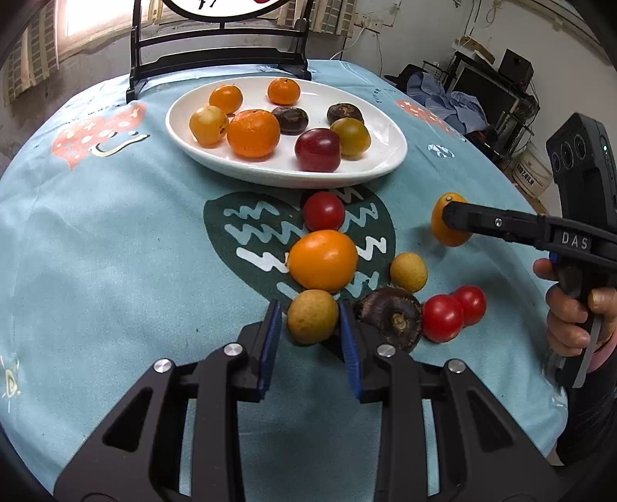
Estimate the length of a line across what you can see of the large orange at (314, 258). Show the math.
Physical span: about 3.8 cm
Edge pixels: (288, 255), (356, 263)
Span in pixels = sqrt((356 - 288)^2 + (263 - 255)^2) = 68 px
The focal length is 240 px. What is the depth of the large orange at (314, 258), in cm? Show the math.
Distance = focal length * physical span / span in pixels = 240 * 3.8 / 68 = 13.4 cm
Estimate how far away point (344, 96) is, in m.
0.293
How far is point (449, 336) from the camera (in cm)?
11.7
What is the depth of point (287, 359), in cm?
11.2
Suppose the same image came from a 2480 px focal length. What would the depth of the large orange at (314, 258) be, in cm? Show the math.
Distance = focal length * physical span / span in pixels = 2480 * 3.8 / 68 = 138.6 cm
